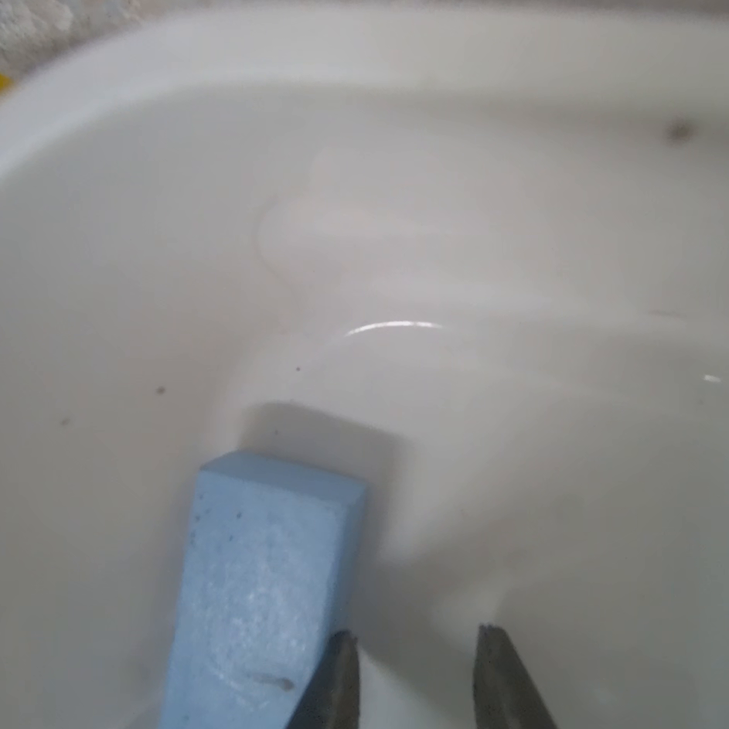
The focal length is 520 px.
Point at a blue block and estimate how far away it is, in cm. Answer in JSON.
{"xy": [277, 516], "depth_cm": 8.9}
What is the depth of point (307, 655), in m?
0.088
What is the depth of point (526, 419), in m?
0.096
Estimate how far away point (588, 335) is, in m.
0.092
